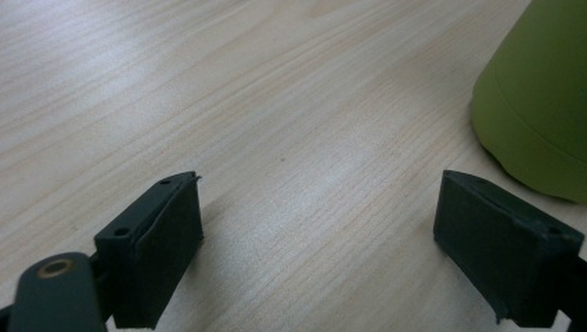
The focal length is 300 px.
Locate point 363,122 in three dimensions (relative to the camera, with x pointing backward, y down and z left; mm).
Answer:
(-126, -18, -29)

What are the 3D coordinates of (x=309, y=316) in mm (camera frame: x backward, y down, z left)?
(-91, 46, -5)

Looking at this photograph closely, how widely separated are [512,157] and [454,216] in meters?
0.04

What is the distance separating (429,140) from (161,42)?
0.14m

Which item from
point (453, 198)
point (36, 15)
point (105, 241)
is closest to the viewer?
point (105, 241)

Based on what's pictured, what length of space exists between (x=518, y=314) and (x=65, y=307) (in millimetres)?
85

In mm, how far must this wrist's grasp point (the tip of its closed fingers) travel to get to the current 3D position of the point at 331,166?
9

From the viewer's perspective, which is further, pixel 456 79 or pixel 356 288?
pixel 456 79

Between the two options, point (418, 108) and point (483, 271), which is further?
point (418, 108)

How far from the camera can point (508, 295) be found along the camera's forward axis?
0.07 meters

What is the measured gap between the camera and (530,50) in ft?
0.29

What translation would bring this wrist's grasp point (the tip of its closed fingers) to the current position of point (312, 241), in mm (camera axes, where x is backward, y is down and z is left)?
(11, 18, 3)

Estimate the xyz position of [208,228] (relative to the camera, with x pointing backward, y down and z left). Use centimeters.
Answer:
(-10.4, 2.2, 3.0)

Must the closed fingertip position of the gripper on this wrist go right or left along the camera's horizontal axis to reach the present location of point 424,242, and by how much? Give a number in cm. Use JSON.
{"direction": "right", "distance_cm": 3.5}

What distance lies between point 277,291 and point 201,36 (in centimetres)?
12.7

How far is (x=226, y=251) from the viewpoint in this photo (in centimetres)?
10.0

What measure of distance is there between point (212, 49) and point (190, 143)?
0.182 feet

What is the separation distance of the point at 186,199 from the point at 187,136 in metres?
0.05

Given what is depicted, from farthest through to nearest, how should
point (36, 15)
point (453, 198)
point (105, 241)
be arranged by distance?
point (36, 15), point (453, 198), point (105, 241)

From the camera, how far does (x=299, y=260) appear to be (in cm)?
9.9

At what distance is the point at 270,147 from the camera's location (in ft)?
0.39

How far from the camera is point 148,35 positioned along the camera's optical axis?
6.01 inches

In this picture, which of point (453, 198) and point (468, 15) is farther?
point (468, 15)

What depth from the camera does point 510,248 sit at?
65mm

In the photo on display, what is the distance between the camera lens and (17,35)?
0.15 metres

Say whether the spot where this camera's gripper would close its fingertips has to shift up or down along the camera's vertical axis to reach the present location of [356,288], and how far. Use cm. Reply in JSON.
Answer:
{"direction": "down", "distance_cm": 3.1}

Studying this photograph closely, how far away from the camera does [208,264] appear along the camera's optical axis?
0.10 m
